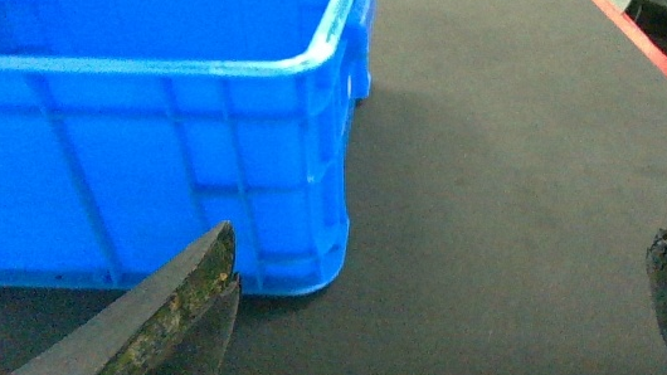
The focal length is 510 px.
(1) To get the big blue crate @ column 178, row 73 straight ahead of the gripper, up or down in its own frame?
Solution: down
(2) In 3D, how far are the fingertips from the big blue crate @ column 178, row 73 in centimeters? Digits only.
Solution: 18.0
